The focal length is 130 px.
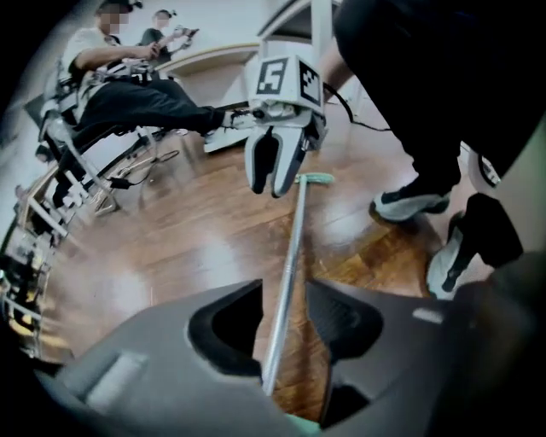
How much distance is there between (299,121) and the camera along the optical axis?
0.458 feet

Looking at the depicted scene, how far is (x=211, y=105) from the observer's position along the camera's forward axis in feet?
4.519

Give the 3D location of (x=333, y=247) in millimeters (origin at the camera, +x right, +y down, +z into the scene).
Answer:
(131, 72, 280)

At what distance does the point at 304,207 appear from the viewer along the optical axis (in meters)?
0.351

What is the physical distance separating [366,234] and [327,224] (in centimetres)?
10.9

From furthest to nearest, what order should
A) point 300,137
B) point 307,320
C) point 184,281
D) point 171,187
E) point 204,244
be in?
point 171,187 > point 204,244 > point 184,281 > point 307,320 > point 300,137

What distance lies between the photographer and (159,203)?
40.9 centimetres

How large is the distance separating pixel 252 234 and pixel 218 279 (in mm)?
129

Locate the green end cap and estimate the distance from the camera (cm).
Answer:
[317, 178], 41.3 cm

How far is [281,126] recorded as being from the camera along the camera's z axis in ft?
0.508

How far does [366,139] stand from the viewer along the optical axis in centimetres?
68.0

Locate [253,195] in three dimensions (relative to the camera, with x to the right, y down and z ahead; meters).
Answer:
(-0.070, -0.068, 0.393)

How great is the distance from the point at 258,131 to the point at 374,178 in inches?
18.99

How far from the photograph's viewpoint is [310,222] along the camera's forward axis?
326mm

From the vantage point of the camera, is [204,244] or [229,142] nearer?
[204,244]

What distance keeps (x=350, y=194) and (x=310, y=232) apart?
20.4 centimetres

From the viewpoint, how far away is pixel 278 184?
16.5cm

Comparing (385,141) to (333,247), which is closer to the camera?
(333,247)
